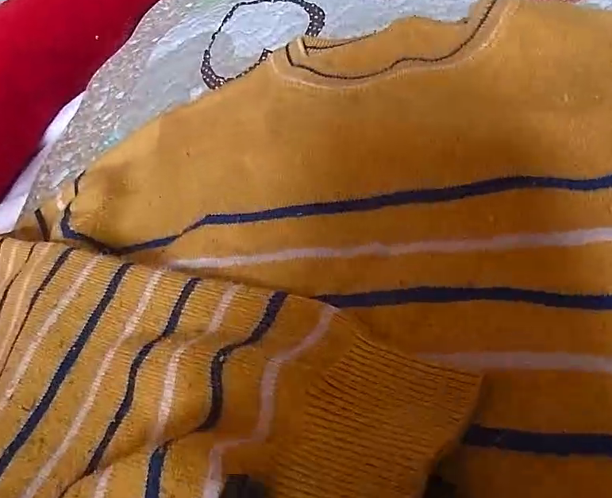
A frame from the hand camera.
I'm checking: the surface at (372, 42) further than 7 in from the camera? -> yes
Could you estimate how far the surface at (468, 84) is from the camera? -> approximately 18.6 cm
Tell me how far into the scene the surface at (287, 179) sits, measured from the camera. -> approximately 20.4 cm
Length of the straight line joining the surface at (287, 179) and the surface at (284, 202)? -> approximately 1.3 cm
